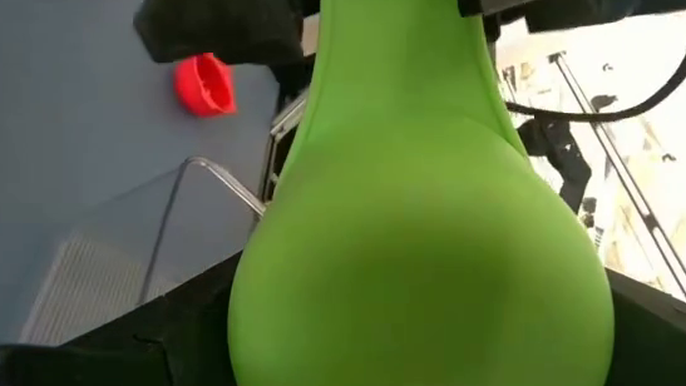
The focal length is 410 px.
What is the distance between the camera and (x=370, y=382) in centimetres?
6.8

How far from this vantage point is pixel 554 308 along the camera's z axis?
6.5 centimetres

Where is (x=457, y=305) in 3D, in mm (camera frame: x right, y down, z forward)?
(19, 18, 66)

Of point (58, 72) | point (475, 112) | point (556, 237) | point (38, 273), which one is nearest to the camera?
point (556, 237)

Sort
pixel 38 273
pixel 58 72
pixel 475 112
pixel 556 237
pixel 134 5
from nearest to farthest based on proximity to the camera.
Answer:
pixel 556 237, pixel 475 112, pixel 38 273, pixel 58 72, pixel 134 5

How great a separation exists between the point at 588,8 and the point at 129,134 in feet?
1.07

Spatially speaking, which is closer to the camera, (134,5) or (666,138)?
(134,5)

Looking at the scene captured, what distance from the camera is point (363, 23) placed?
8.6 cm

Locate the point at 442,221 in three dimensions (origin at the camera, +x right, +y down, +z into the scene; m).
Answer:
(0.016, 0.005, 0.065)

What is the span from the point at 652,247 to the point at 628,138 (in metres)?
0.64

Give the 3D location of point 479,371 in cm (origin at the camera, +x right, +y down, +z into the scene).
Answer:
(2.3, 3.0, 6.6)

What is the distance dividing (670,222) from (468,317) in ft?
8.72

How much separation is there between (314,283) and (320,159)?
0.03 m

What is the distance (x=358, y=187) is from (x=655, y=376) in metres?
0.06

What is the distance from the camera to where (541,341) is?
2.58 inches

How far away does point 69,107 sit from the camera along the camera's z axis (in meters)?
0.29

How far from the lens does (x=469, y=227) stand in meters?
0.07

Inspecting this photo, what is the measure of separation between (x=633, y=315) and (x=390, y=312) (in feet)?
0.14

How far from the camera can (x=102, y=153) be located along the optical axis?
304 millimetres

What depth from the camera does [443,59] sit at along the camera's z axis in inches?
3.39

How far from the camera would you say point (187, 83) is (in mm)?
400

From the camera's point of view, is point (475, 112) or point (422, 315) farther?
point (475, 112)
